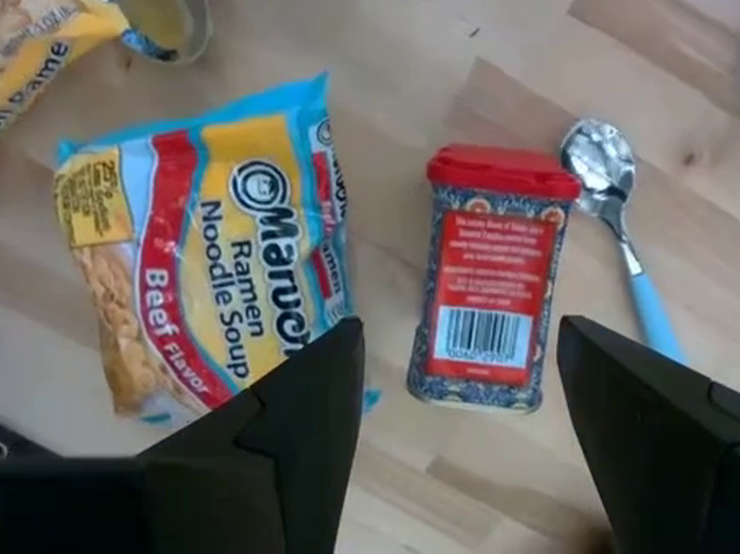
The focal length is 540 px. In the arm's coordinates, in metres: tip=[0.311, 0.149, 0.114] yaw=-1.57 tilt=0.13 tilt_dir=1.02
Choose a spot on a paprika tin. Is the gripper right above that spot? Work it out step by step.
Paprika tin: pixel (502, 187)
Spot straight below the gripper: (478, 262)
Offset right in the image ≈ 0.006 m
Offset up in the image ≈ 0.023 m
Image right, in the arm's axes = (cos(yaw), sin(yaw)) = (cos(-1.57), sin(-1.57)) = (0.001, -1.000)
Image up, in the arm's axes = (-sin(yaw), cos(yaw)) = (1.000, 0.001)
Move = offset right · image right + offset up · image up = 0.006 · (0.001, -1.000) + 0.023 · (1.000, 0.001) = (0.023, -0.006) m
Target = tip + move = (0.311, 0.149) + (0.023, -0.006) = (0.334, 0.143) m
Length of the move = √(0.023² + (-0.006)²) = 0.024 m
Lined up (within 0.02 m)? 0.024 ≥ 0.02, so no
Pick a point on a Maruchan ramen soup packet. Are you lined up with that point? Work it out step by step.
Maruchan ramen soup packet: pixel (0, 20)
Spot straight below the gripper: (478, 262)
Offset right in the image ≈ -0.163 m
Offset up in the image ≈ 0.074 m
Image right, in the arm's axes = (cos(yaw), sin(yaw)) = (cos(-1.57), sin(-1.57)) = (0.001, -1.000)
Image up, in the arm's axes = (-sin(yaw), cos(yaw)) = (1.000, 0.001)
Move = offset right · image right + offset up · image up = -0.163 · (0.001, -1.000) + 0.074 · (1.000, 0.001) = (0.074, 0.163) m
Target = tip + move = (0.311, 0.149) + (0.074, 0.163) = (0.385, 0.312) m
Length of the move = √(0.074² + 0.163²) = 0.179 m
Lined up (within 0.02 m)? 0.179 ≥ 0.02, so no
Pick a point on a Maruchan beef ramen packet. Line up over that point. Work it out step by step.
Maruchan beef ramen packet: pixel (200, 199)
Spot straight below the gripper: (478, 262)
Offset right in the image ≈ -0.102 m
Offset up in the image ≈ 0.013 m
Image right, in the arm's axes = (cos(yaw), sin(yaw)) = (cos(-1.57), sin(-1.57)) = (0.001, -1.000)
Image up, in the arm's axes = (-sin(yaw), cos(yaw)) = (1.000, 0.001)
Move = offset right · image right + offset up · image up = -0.102 · (0.001, -1.000) + 0.013 · (1.000, 0.001) = (0.013, 0.102) m
Target = tip + move = (0.311, 0.149) + (0.013, 0.102) = (0.324, 0.251) m
Length of the move = √(0.013² + 0.102²) = 0.103 m
Lined up before moving (within 0.02 m)? 0.103 ≥ 0.02, so no
